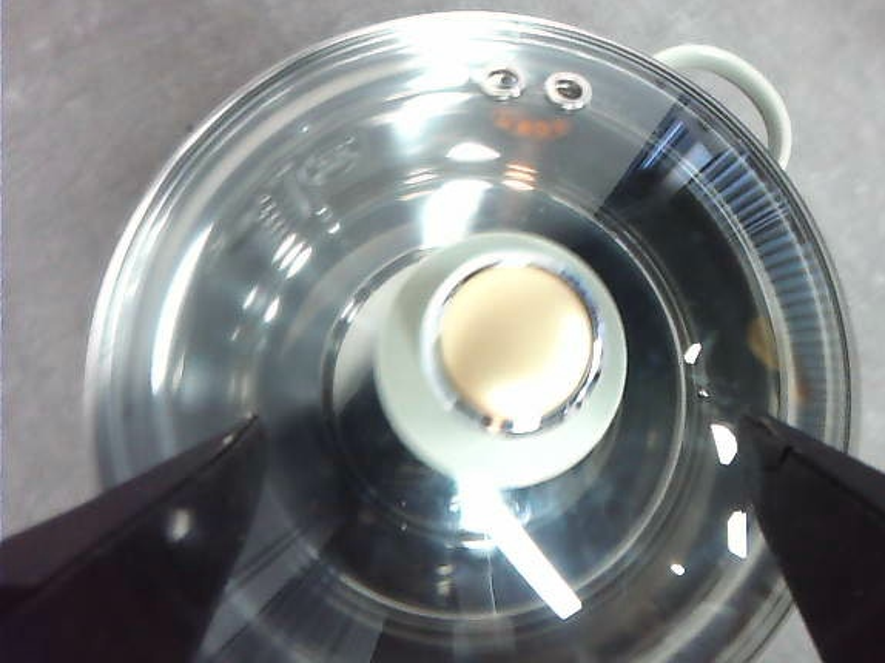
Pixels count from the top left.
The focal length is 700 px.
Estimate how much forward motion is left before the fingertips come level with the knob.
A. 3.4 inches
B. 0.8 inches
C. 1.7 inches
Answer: C. 1.7 inches
